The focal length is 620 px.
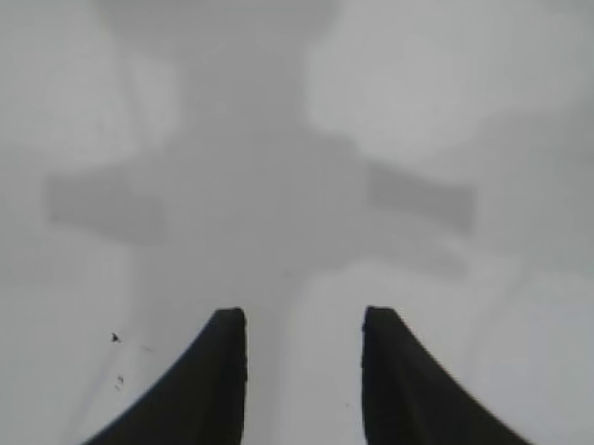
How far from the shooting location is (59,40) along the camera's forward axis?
25.0 centimetres

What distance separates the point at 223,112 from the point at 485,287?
13.1cm

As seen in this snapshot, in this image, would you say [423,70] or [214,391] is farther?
[423,70]

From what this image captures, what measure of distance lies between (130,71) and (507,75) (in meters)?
0.149

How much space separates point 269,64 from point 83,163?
8.8 centimetres

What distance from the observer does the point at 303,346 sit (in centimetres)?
27.3

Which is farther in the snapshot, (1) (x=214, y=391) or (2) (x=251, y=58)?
(2) (x=251, y=58)

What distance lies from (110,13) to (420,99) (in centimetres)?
12.7

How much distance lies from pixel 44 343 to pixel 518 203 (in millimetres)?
212

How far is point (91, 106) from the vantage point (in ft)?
0.837

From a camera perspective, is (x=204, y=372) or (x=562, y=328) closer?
(x=204, y=372)

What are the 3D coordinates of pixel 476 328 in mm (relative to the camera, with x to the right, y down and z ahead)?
(76, 45, 267)

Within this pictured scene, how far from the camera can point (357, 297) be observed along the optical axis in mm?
267

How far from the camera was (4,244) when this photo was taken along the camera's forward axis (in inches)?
10.63

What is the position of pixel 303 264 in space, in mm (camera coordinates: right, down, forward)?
(3, 18, 265)

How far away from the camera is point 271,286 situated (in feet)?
0.879

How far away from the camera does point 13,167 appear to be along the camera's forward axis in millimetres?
262

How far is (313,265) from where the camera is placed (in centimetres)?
26.5

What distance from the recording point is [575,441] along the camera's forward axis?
27.7 centimetres

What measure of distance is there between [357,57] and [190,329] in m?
0.136

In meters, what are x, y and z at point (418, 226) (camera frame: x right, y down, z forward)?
(0.050, 0.001, 0.258)
